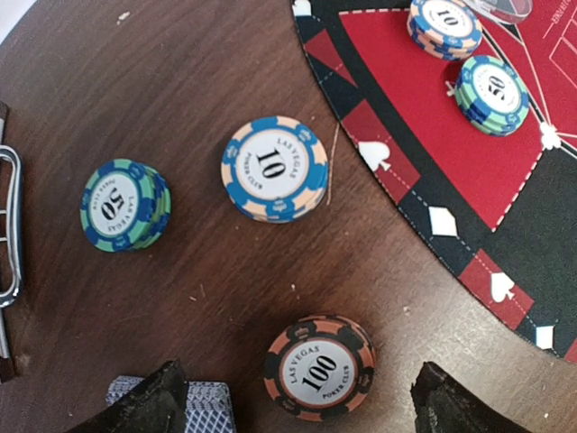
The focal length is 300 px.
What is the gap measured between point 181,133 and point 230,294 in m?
0.080

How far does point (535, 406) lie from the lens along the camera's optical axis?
4.21 inches

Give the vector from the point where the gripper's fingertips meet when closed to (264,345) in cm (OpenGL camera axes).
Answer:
(-1.5, 0.2, -2.9)

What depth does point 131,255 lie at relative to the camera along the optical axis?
0.131 meters

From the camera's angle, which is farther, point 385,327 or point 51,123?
point 51,123

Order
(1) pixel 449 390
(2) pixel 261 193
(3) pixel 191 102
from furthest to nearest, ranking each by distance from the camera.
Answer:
1. (3) pixel 191 102
2. (2) pixel 261 193
3. (1) pixel 449 390

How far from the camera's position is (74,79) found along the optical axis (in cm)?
14.9

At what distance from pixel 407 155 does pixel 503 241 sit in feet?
0.198

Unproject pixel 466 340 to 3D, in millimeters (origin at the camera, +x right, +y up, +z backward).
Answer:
(76, -52, -115)

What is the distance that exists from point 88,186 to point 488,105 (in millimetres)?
186

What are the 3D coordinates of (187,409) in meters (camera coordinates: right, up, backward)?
(-0.046, -0.078, -0.106)

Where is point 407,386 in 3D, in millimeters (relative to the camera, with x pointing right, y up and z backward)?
(49, -71, -115)

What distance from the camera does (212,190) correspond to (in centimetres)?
13.1

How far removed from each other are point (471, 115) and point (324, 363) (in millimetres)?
126

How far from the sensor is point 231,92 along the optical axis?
13.7 cm

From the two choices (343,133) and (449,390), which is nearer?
(449,390)

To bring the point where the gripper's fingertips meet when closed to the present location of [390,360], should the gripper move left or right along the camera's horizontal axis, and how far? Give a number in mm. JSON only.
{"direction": "right", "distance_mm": 39}

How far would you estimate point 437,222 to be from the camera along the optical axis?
120 millimetres

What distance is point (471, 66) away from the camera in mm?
117

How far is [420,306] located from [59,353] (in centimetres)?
19.4

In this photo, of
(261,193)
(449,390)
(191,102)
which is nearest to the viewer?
(449,390)

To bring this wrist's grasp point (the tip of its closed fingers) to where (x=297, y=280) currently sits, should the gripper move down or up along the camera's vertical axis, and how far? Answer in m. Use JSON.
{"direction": "up", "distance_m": 0.030}

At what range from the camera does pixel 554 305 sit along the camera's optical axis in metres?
0.111

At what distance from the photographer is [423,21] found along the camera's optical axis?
0.117 m

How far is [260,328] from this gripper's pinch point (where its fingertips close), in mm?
35
